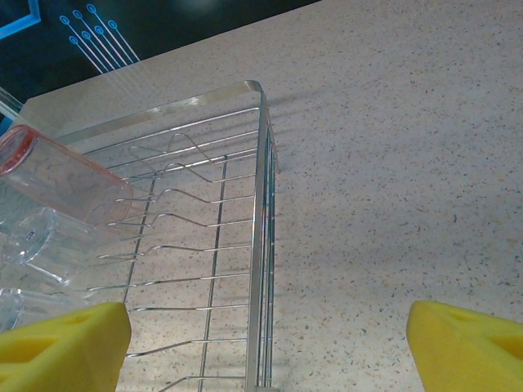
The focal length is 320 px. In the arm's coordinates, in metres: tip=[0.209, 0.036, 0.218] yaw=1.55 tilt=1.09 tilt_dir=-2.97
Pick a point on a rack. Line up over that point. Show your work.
Rack: pixel (260, 179)
Where the gripper would land: (358, 378)
Offset right in the picture: about -0.040 m
Offset up in the picture: about 0.133 m
Picture right, in the arm's axes = (cos(yaw), sin(yaw)) = (cos(1.55), sin(1.55)) = (0.021, 1.000)
Picture up, in the arm's axes = (-sin(yaw), cos(yaw)) = (-1.000, 0.021)
Move = offset right * picture right + offset up * picture up = -0.040 * (0.021, 1.000) + 0.133 * (-1.000, 0.021) = (-0.134, -0.037) m
Target = tip + move = (0.209, 0.036) + (-0.134, -0.037) = (0.075, -0.001) m
Length of the move = sqrt((-0.134)^2 + (-0.037)^2) = 0.139 m
Already lined up (within 0.02 m)? 0.139 >= 0.02, so no
